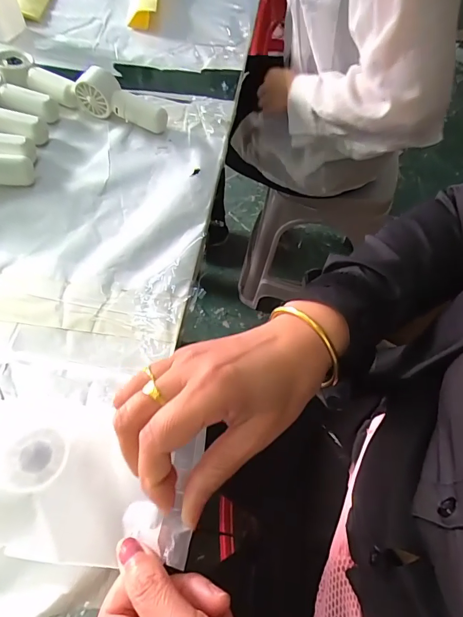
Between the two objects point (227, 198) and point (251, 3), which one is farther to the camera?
point (227, 198)

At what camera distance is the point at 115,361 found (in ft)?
1.084

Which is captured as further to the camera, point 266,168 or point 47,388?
point 266,168

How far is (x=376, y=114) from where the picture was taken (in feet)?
1.527

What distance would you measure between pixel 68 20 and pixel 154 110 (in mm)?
308

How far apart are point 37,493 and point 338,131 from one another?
0.562m

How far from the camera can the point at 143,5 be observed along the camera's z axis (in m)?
0.626

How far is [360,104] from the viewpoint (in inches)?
18.95

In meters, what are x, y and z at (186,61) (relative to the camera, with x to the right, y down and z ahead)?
(-0.067, -0.367, 0.582)

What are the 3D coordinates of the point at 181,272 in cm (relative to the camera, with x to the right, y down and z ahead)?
(-4.8, -3.5, 38.1)

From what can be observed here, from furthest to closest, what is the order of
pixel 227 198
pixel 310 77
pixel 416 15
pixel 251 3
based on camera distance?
pixel 227 198
pixel 251 3
pixel 310 77
pixel 416 15

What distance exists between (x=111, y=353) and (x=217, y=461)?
0.497ft

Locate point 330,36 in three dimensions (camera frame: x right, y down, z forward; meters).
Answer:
(0.152, -0.416, 0.598)

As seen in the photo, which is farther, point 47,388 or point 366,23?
point 366,23

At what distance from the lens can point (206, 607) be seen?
21.3 cm

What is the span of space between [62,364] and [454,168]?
1.731m

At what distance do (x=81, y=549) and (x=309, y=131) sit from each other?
59.4cm

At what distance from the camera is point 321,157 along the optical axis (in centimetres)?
65.6

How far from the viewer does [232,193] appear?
1465mm

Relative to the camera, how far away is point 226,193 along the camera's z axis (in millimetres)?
1487

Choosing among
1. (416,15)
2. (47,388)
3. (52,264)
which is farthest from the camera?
(416,15)

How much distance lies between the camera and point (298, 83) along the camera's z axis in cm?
61.2

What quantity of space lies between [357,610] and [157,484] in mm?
184
